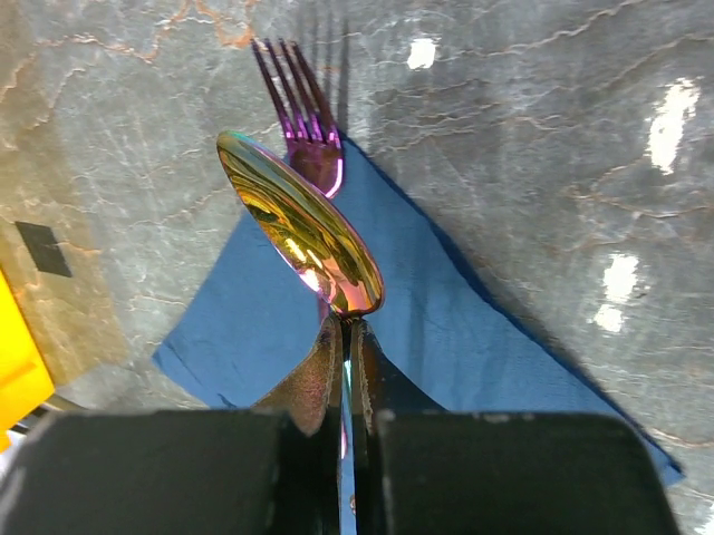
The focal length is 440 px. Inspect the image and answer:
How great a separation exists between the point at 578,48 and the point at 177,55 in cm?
14.4

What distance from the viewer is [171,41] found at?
0.170 meters

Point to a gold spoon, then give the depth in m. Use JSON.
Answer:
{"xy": [302, 229], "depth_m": 0.111}

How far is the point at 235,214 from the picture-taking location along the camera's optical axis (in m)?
0.199

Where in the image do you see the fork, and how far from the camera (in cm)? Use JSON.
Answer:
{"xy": [302, 117], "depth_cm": 15.9}

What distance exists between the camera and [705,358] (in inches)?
5.54

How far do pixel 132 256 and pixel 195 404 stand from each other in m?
0.113

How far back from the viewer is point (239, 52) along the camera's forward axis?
0.524 ft

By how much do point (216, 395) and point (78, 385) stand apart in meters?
0.184

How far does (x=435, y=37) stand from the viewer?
13.0 cm

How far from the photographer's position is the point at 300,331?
0.213 meters

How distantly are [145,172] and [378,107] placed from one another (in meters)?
0.127

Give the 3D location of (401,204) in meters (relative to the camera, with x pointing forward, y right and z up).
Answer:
(0.158, 0.017, 0.023)

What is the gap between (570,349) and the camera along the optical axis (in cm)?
16.0

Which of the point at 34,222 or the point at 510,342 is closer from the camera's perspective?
the point at 510,342

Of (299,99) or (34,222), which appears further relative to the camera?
(34,222)

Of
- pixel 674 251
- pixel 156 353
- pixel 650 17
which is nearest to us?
pixel 650 17

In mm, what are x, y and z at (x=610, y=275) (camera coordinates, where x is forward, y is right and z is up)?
(141, 83, -2)

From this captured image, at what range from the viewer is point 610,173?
127mm
